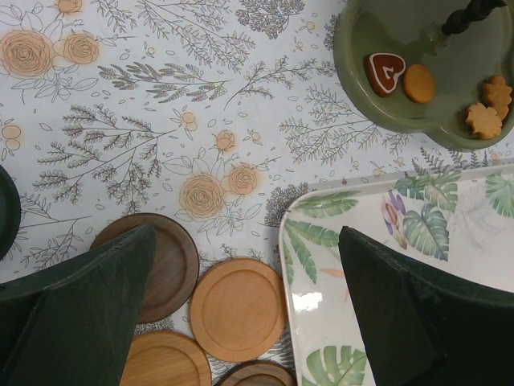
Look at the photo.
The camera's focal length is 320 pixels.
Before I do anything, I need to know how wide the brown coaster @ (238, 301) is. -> That'd be about 8.4 cm.
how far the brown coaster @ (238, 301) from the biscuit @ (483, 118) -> I'd say 34.0 cm.
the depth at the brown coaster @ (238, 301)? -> 27.7 cm or so.
